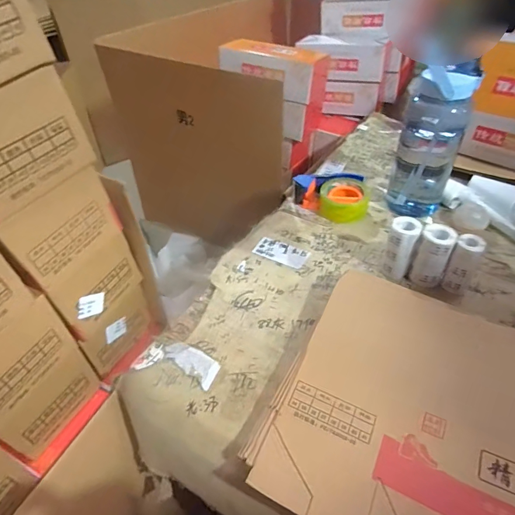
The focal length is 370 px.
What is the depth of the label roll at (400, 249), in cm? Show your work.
Edge pixels: (410, 216), (389, 278)
True size ≈ 10.8 cm
Size in pixels = √((410 - 389)² + (278 - 216)²) = 65 px
Depth = focal length × true size / size in pixels = 370 × 10.8 / 65 = 61.5 cm
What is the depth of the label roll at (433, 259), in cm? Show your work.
Edge pixels: (444, 225), (420, 287)
True size ≈ 10.8 cm
Size in pixels = √((444 - 420)² + (287 - 225)²) = 66 px
Depth = focal length × true size / size in pixels = 370 × 10.8 / 66 = 60.5 cm
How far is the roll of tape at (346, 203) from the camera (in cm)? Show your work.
Edge pixels: (318, 200), (369, 200)
True size ≈ 10.3 cm
Size in pixels = 369 - 318 = 51 px
Depth = focal length × true size / size in pixels = 370 × 10.3 / 51 = 74.7 cm
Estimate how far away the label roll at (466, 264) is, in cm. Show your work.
Edge pixels: (475, 234), (451, 293)
True size ≈ 9.9 cm
Size in pixels = √((475 - 451)² + (293 - 234)²) = 64 px
Depth = focal length × true size / size in pixels = 370 × 9.9 / 64 = 57.2 cm
